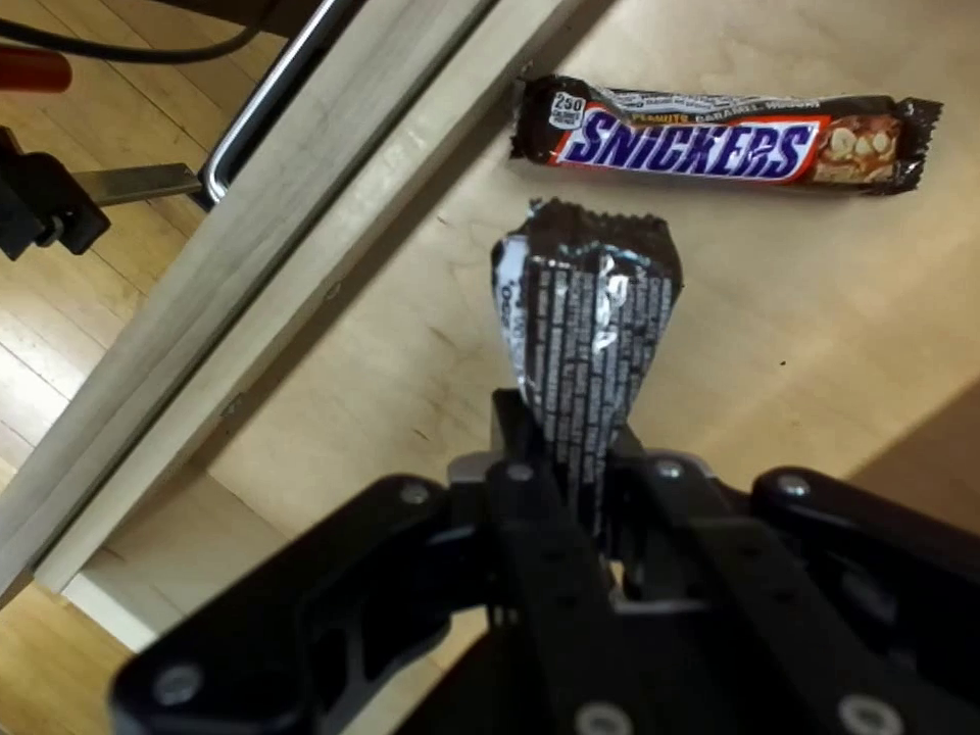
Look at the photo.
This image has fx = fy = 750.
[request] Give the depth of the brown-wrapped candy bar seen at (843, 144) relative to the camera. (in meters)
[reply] 0.237 meters
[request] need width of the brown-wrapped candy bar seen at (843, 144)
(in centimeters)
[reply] 2.9 centimeters
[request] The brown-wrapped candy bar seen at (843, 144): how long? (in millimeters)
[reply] 130 millimeters
